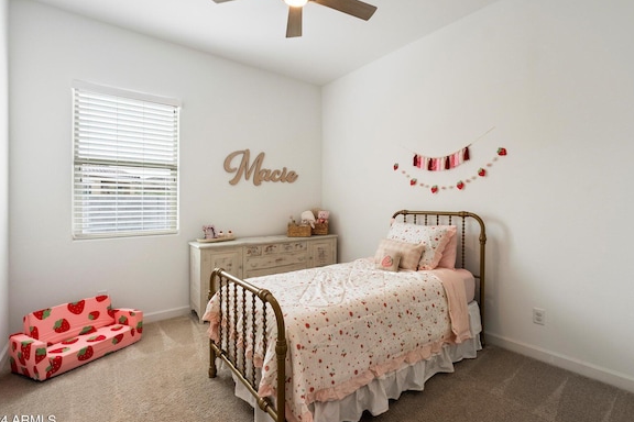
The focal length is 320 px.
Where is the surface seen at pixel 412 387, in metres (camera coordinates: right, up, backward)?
(0.64, -1.19, -2.13)

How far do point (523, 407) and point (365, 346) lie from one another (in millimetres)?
1073

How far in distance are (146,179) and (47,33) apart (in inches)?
58.0

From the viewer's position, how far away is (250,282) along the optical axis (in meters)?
2.35

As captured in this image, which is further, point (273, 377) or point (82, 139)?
point (82, 139)

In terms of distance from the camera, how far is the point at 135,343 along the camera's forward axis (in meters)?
2.94

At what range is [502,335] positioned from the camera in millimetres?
2741

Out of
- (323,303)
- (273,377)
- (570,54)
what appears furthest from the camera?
(570,54)

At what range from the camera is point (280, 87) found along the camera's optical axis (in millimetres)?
4311

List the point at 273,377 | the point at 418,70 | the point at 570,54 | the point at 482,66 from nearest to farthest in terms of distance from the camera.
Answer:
the point at 273,377, the point at 570,54, the point at 482,66, the point at 418,70

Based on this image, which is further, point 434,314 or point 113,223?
point 113,223

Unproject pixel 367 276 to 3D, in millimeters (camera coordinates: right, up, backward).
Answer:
(406, -522, -2537)

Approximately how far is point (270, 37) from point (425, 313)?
3039 mm

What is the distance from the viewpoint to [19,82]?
9.14ft

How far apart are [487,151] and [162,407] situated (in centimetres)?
313

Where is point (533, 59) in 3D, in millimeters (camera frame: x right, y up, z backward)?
(1749, 1222, -2489)

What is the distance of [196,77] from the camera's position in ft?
12.0

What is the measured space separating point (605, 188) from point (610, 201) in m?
0.10

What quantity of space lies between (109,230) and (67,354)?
1191mm

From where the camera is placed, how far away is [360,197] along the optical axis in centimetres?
411

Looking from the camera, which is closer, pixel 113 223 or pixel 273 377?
pixel 273 377

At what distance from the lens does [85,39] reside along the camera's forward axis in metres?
3.05

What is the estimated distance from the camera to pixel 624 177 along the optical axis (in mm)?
2073
